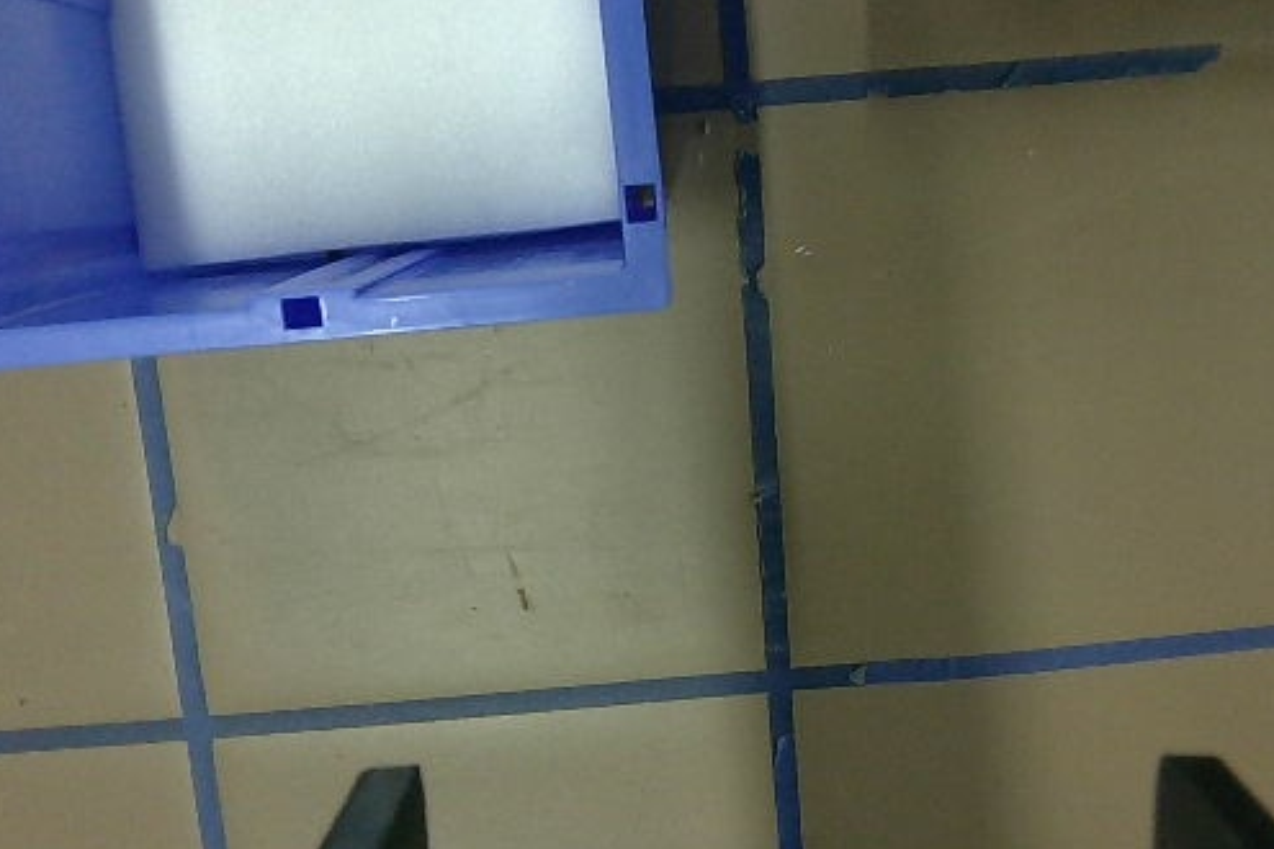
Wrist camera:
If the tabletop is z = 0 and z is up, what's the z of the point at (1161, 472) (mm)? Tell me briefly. Measured up from the tabletop, the point at (1161, 472) is at 0 mm.
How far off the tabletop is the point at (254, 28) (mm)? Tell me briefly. Measured up from the tabletop, the point at (254, 28) is at 31 mm.
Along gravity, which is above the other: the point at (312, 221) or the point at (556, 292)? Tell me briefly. Of the point at (312, 221) and the point at (556, 292), the point at (556, 292) is higher.
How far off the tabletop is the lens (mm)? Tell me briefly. The camera is 461 mm above the tabletop.
